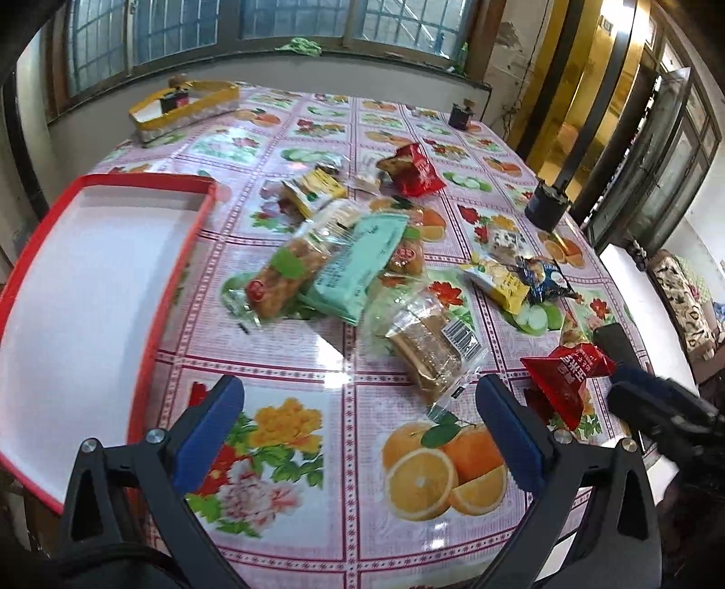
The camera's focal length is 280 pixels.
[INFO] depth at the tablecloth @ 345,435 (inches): 5.9
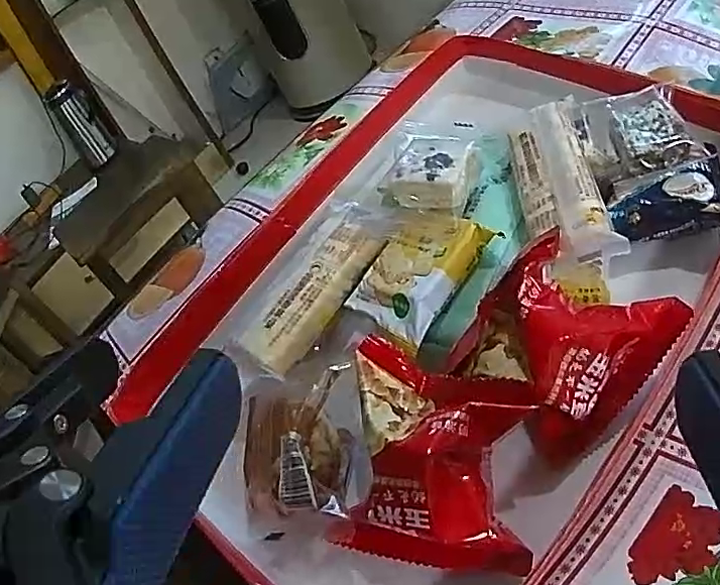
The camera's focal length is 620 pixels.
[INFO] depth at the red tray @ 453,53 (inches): 13.8
